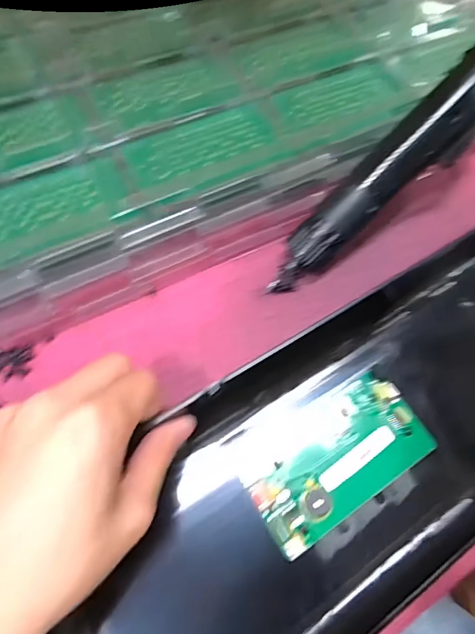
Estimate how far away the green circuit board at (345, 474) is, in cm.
26.0
